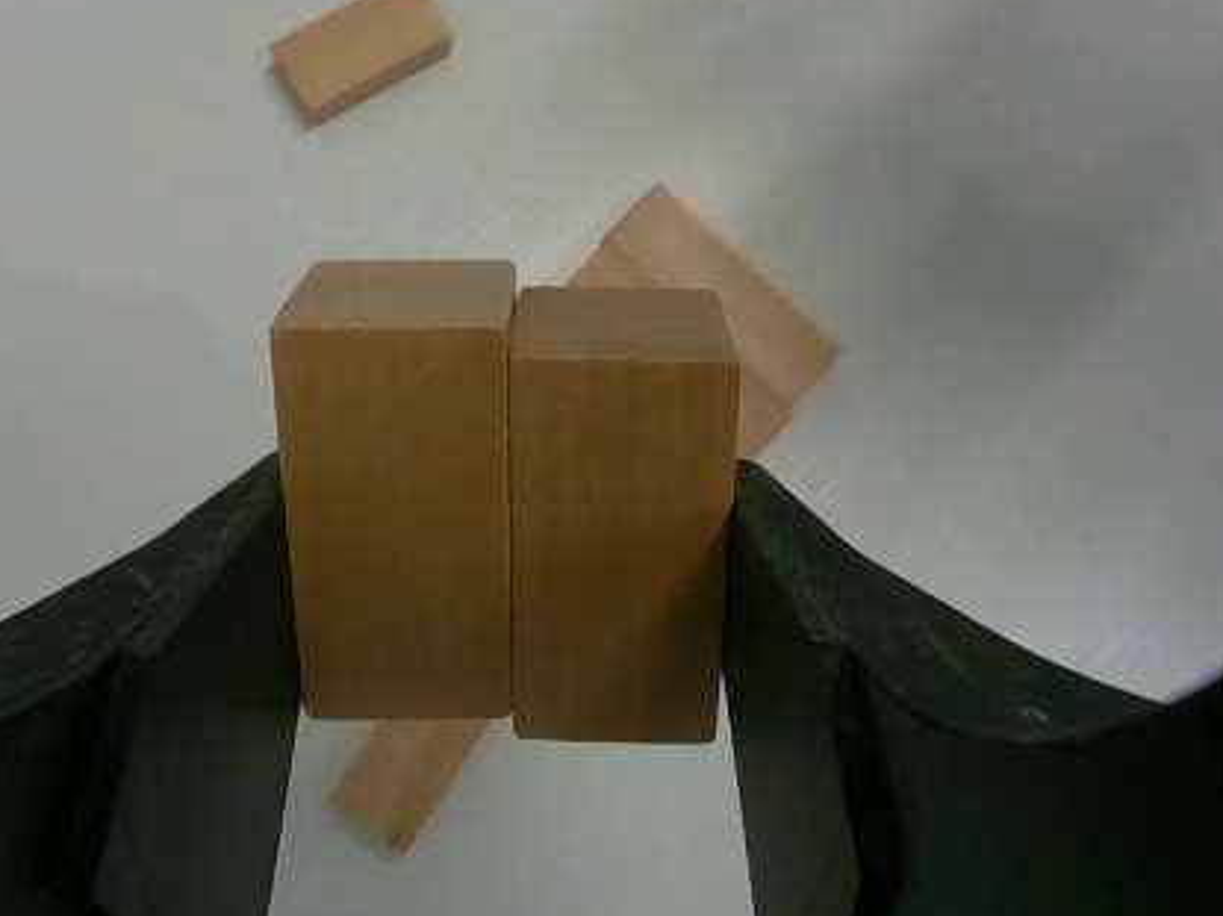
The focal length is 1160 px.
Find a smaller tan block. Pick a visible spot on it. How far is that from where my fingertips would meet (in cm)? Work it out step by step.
Where the fingertips would meet: at (515, 484), depth ~ 14.9 cm
Smaller tan block: at (384, 36), depth ~ 35.1 cm
Forward = object depth - fingertip depth = 35.1 - 14.9 = 20.2 cm
Right of the fingertips ~ -4.9 cm
Down from the fingertips ~ -11.1 cm
Total distance = sqrt(forward**2 + right**2 + down**2) = sqrt(20.2**2 + (-4.9)**2 + (-11.1)**2) = 23.6 cm
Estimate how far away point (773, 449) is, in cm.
34.6
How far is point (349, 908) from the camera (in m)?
0.310
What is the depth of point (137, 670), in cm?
8.3
